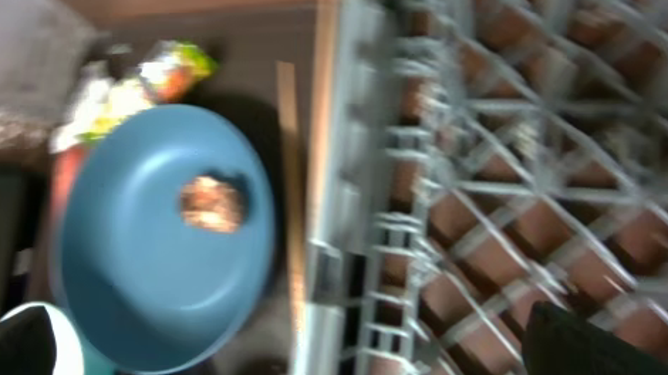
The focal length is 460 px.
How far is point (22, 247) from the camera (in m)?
0.427
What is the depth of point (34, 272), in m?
0.435
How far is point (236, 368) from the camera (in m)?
0.348
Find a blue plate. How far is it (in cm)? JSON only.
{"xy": [162, 279], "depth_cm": 39.0}
